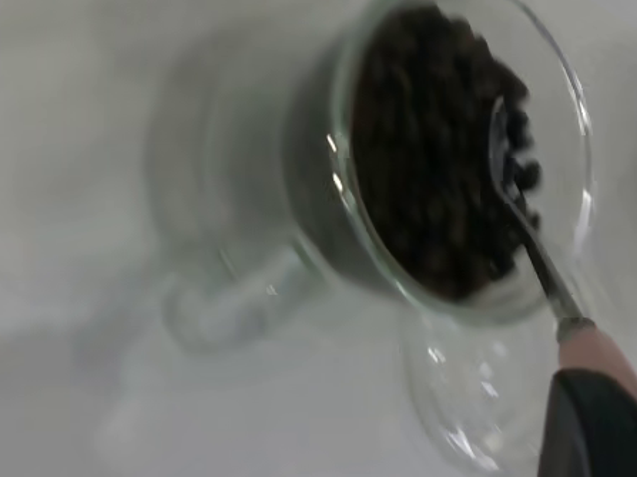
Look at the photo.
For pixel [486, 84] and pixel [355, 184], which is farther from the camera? Pixel [486, 84]
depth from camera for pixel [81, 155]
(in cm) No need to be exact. 25 centimeters
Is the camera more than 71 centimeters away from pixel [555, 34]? No
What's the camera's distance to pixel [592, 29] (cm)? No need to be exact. 38 centimeters
